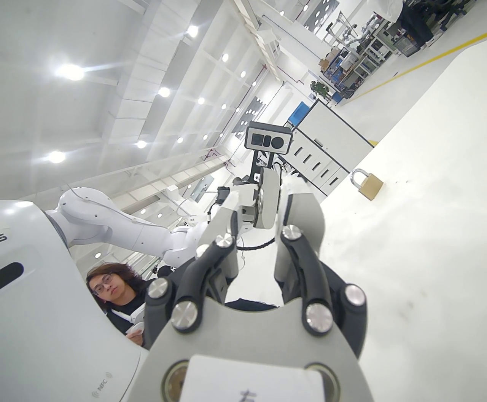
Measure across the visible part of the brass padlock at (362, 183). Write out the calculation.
Physical size ~ 4.4 cm
Edges: (358, 190), (371, 173)
Size in the image = sqrt((371 - 358)**2 + (190 - 173)**2) = 21 px
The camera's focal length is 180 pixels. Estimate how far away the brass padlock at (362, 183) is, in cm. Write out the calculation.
Distance from the camera = focal length * physical size / size in the image = 180 * 4.4 / 21 = 37.7 cm
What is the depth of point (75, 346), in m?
0.259
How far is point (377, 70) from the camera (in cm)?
464.3
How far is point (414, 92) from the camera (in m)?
2.066
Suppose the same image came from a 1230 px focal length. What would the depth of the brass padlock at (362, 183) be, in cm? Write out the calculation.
Distance from the camera = focal length * physical size / size in the image = 1230 * 4.4 / 21 = 257.7 cm
